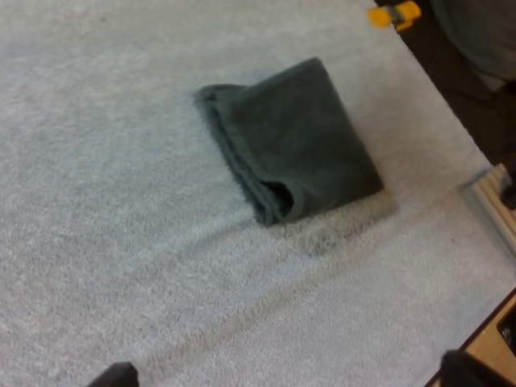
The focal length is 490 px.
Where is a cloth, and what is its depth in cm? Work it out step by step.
Pixel: (298, 159)
Endpoints: (259, 83), (323, 210)
Size in the image = √((323 − 259)² + (210 − 83)²) = 142 px
Real size ≈ 13.6 cm
Depth = focal length × real size / size in the image = 490 × 13.6 / 142 = 46.9 cm
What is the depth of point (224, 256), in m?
0.360
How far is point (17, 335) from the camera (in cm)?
27.3
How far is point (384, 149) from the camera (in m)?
0.517
